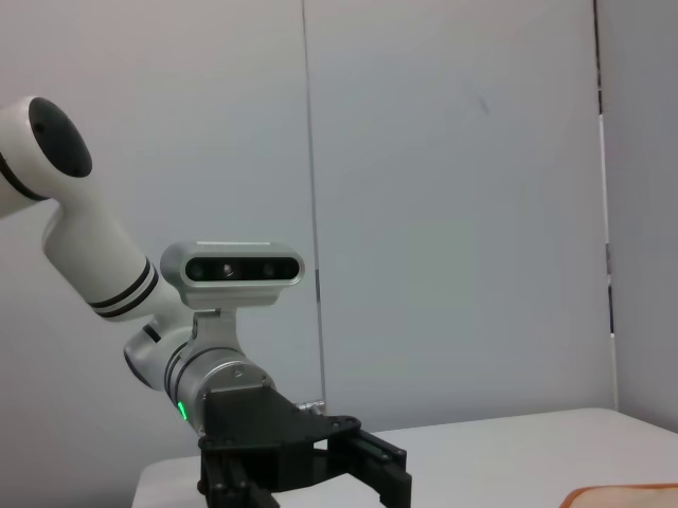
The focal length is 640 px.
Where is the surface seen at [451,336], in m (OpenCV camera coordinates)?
(0.142, 0.109, 0.863)

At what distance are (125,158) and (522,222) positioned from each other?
520 mm

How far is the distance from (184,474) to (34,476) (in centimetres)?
21.8

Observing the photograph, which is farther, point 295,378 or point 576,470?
point 295,378

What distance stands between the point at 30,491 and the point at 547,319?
0.686 metres

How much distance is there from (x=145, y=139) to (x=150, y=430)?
0.354 meters

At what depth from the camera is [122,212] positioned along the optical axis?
780 millimetres

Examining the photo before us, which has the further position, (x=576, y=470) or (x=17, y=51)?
(x=17, y=51)

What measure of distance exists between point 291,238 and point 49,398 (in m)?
0.344

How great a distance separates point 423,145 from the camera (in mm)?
848

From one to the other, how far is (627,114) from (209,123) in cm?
53.1

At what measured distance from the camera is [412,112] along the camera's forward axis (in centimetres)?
84.4

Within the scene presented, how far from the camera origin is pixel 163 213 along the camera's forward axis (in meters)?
0.789

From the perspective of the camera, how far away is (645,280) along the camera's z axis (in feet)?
2.687

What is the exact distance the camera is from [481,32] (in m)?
0.856

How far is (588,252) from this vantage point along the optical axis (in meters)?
0.888

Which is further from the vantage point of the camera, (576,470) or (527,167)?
(527,167)

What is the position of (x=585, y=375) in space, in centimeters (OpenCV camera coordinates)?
(32.9, 16.5, 89.1)

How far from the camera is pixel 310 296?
829 mm

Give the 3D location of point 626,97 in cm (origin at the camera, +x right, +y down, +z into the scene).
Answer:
(35.9, -20.2, 82.9)

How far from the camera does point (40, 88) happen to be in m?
0.761
